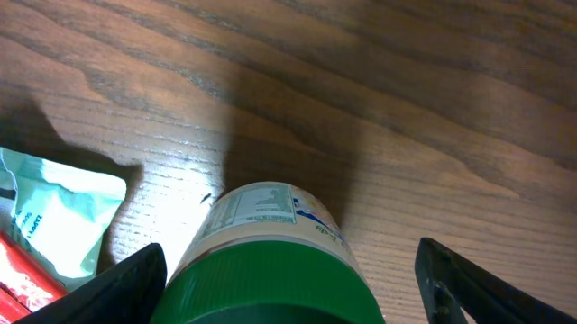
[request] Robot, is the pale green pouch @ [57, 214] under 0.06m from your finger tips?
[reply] No.
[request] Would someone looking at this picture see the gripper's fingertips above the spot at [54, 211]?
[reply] No.
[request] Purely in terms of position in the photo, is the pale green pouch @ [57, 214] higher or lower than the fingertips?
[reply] Higher.
